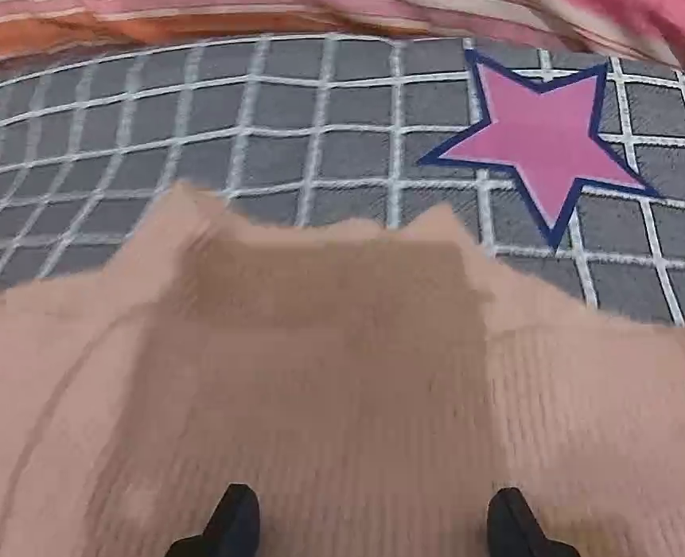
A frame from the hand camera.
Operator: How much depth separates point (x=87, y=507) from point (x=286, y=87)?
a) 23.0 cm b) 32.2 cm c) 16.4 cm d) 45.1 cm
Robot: c)
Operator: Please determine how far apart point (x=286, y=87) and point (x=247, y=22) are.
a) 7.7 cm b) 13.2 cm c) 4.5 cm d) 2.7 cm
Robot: a)
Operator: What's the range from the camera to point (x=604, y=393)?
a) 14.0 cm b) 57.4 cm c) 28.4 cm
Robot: a)
